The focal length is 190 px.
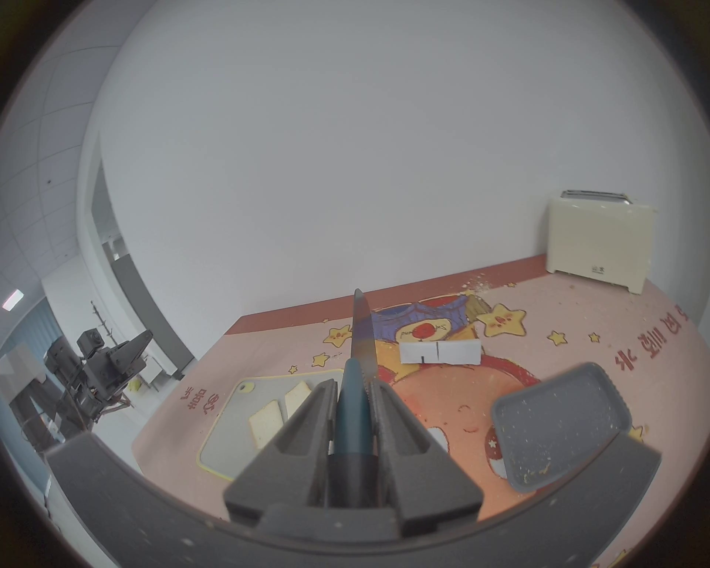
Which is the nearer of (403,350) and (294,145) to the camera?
(403,350)

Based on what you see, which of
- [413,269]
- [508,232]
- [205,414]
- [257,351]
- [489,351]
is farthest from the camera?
[413,269]

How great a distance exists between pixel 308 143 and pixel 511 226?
46.4 centimetres

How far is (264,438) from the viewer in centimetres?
20.4

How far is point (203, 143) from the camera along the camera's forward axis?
324mm

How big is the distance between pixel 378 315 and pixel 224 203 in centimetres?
45.7

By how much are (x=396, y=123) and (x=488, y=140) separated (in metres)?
0.22

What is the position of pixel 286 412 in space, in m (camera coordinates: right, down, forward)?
(-0.098, 0.186, 0.236)

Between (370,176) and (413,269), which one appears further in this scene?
(413,269)

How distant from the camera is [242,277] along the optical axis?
0.50m

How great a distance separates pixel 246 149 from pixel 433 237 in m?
0.49

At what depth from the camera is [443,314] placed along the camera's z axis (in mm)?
299

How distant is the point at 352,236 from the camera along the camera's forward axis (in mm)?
441

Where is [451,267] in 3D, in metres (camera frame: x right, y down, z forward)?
(0.255, -0.046, 0.465)

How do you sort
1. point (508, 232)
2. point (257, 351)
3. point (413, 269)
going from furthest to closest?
point (413, 269) > point (257, 351) > point (508, 232)

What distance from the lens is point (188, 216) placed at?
0.41 m

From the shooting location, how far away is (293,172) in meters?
0.37

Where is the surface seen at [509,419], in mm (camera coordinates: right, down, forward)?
(150, 131, 127)

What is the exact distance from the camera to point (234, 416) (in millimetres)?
252

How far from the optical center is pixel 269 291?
1.706 ft

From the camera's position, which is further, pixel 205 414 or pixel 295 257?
pixel 295 257

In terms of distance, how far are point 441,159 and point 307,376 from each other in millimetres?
507

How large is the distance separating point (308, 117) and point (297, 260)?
1.094 ft
